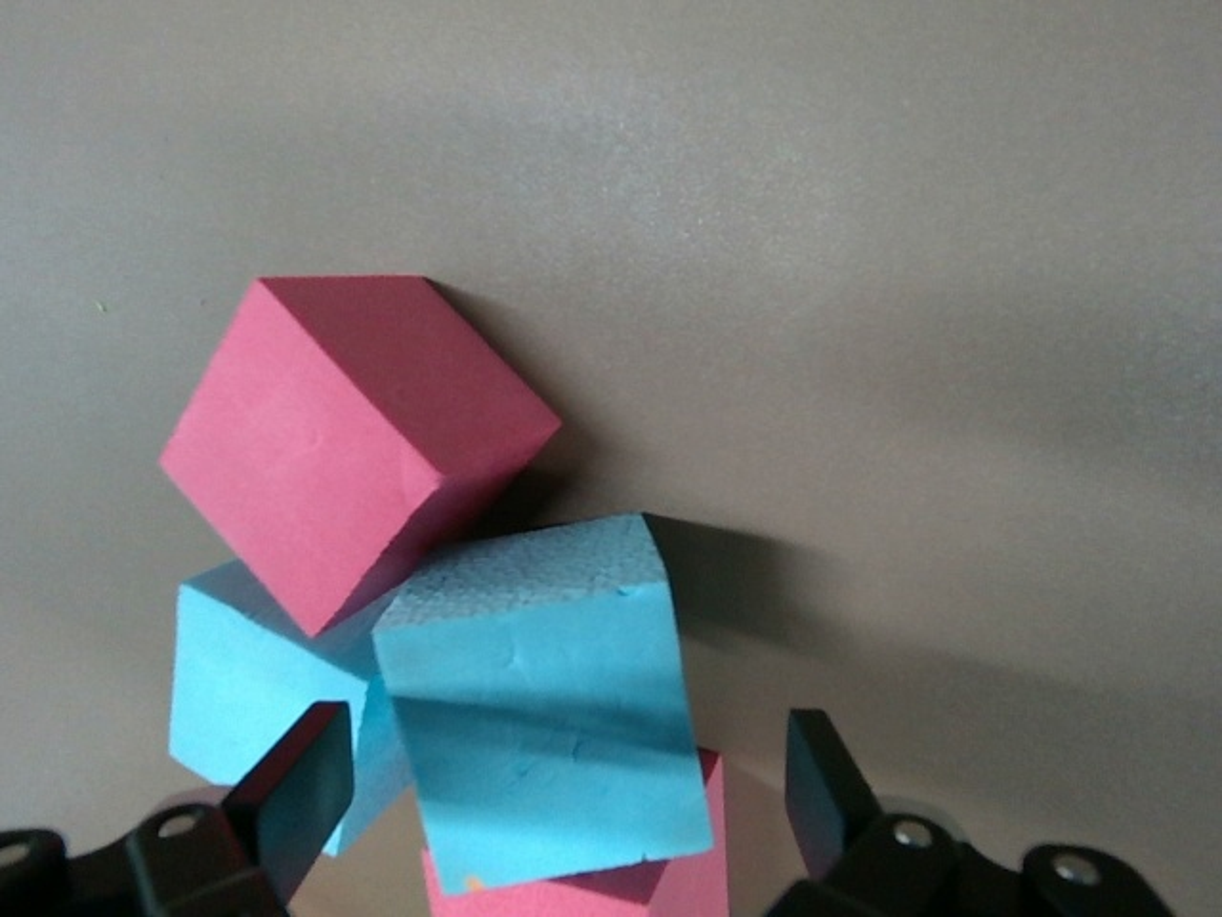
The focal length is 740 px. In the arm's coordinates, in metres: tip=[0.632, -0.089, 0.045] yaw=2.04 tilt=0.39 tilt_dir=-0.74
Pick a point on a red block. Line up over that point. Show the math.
Red block: at (669, 887)
Spot straight below the gripper: (570, 746)
Gap right in the image ≈ 0.021 m
Gap up in the image ≈ -0.036 m
Image right, in the arm's axes = (cos(yaw), sin(yaw)) = (cos(2.04), sin(2.04)) = (-0.452, 0.892)
Image up, in the arm's axes = (-sin(yaw), cos(yaw)) = (-0.892, -0.452)
Move = gap right * image right + gap up * image up = 0.021 * (-0.452, 0.892) + (-0.036) * (-0.892, -0.452) = (0.023, 0.035) m
New position = tip + move = (0.632, -0.089) + (0.023, 0.035) = (0.655, -0.054) m
Length of the move = sqrt(0.023^2 + 0.035^2) = 0.042 m
Lined up before the move (within 0.02 m)? 0.042 >= 0.02, so no
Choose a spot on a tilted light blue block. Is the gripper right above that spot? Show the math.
Tilted light blue block: at (545, 700)
Spot straight below the gripper: (570, 746)
Gap right in the image ≈ 0.001 m
Gap up in the image ≈ 0.019 m
Image right, in the arm's axes = (cos(yaw), sin(yaw)) = (cos(2.04), sin(2.04)) = (-0.452, 0.892)
Image up, in the arm's axes = (-sin(yaw), cos(yaw)) = (-0.892, -0.452)
Move = gap right * image right + gap up * image up = 0.001 * (-0.452, 0.892) + 0.019 * (-0.892, -0.452) = (-0.017, -0.008) m
New position = tip + move = (0.632, -0.089) + (-0.017, -0.008) = (0.615, -0.097) m
Length of the move = sqrt((-0.017)^2 + (-0.008)^2) = 0.019 m
Lined up (within 0.02 m)? 0.019 < 0.02, so yes
